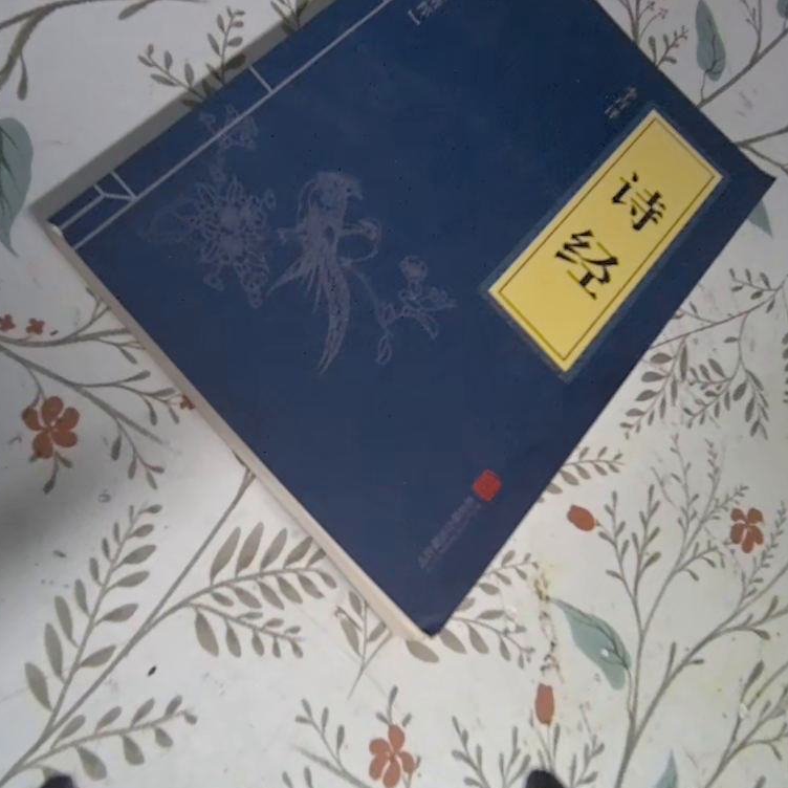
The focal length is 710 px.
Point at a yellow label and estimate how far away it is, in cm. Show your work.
Location: (599, 243)
Edges: (567, 202), (647, 275)
Apparent size = √((647 − 567)² + (275 − 202)²) = 108 px
Actual size ≈ 3.1 cm
Distance = focal length × actual size / apparent size = 710 × 3.1 / 108 = 20.4 cm
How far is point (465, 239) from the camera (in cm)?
20.1
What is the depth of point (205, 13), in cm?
20.0
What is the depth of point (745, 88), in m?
0.26
